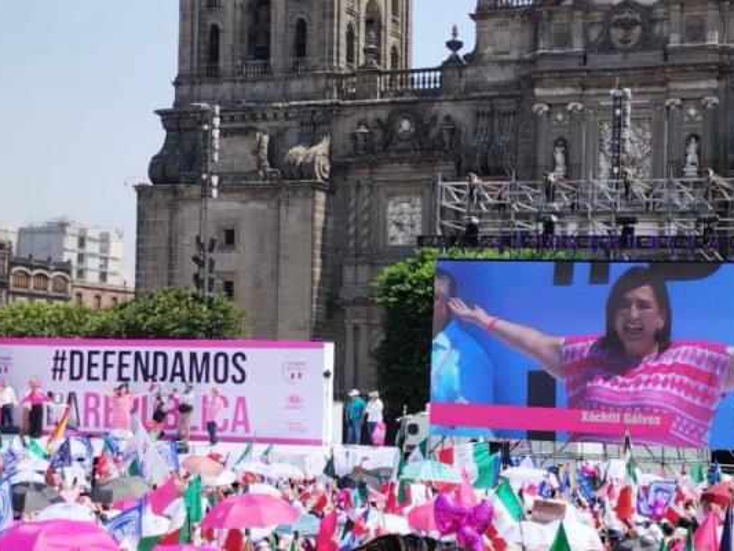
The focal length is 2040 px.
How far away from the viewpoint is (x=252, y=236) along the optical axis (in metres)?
65.9

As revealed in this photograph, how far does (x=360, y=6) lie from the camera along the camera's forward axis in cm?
6837

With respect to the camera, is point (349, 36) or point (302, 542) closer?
point (302, 542)

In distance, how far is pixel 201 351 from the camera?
3978 cm

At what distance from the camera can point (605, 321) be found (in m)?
38.6

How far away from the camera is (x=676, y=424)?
37.5 meters

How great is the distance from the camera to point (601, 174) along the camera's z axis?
6065 cm

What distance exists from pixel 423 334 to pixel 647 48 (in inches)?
447

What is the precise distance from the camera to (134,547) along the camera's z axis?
62.2 ft

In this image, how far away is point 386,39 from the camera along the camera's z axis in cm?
7040

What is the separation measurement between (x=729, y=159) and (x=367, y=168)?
1221 cm

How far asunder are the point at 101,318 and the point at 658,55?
63.9 feet

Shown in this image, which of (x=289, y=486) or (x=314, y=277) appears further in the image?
(x=314, y=277)

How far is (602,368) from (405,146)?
90.1ft

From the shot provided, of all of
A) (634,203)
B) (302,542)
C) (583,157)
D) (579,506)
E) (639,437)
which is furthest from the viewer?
(583,157)

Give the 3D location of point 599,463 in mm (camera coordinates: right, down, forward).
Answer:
(3980, 3217, 34841)

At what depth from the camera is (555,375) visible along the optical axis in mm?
38952

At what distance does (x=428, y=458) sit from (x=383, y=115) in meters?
35.9

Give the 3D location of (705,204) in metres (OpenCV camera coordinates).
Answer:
(7.66, -1.60, 45.96)

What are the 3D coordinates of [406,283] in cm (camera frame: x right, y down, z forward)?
(111, 21, 5700)

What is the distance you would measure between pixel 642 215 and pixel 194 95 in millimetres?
24259

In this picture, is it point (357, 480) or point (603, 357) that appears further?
point (603, 357)

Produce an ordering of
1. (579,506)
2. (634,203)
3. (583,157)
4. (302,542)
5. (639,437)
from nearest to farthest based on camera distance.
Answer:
(302,542), (579,506), (639,437), (634,203), (583,157)
